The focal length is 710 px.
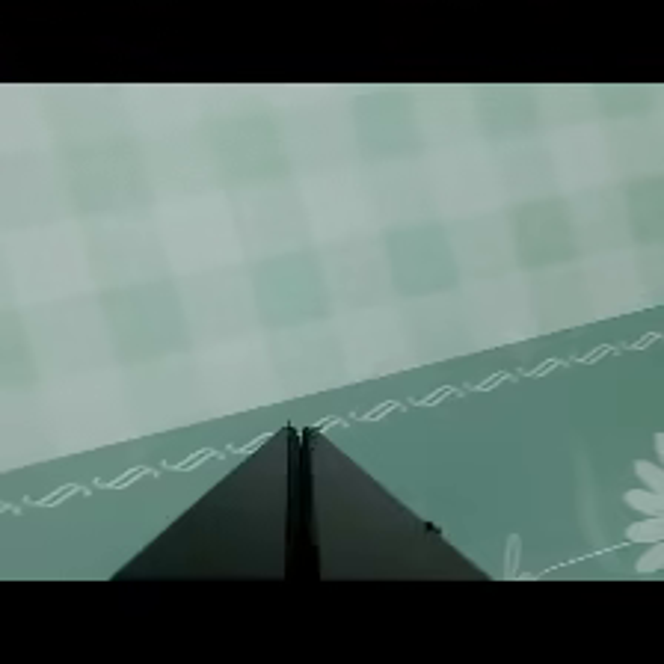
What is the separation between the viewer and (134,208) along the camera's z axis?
366 mm

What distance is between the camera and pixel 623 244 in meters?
0.434

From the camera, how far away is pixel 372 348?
393 millimetres

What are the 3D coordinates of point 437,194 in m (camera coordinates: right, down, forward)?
(0.073, -0.085, 0.407)

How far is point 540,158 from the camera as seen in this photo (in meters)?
0.424

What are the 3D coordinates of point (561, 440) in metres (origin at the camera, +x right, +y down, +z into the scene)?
(0.148, 0.057, 0.416)

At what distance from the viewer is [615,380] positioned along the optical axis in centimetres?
42.6

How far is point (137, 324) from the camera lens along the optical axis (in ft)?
1.197

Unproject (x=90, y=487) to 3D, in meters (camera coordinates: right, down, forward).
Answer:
(-0.110, 0.072, 0.357)

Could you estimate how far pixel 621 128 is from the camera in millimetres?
439

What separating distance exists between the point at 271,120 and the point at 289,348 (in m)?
0.124

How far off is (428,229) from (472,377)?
88 millimetres

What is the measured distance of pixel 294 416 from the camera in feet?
1.253

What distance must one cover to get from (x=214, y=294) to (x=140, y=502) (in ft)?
0.371

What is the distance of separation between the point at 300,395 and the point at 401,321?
7.1 cm

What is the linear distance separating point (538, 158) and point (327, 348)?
0.568 feet

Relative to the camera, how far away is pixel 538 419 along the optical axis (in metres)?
0.414
